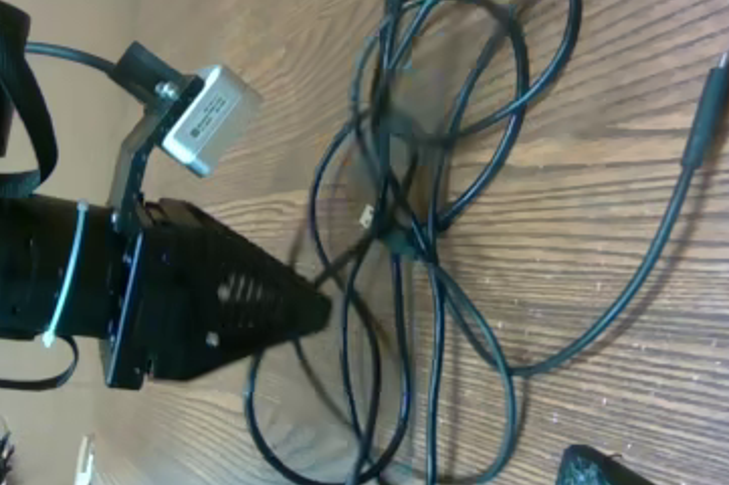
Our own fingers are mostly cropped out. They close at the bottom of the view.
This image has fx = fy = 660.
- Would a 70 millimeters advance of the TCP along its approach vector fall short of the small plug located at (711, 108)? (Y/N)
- Y.
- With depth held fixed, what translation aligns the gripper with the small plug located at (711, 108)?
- Right: 152 millimeters and up: 17 millimeters.
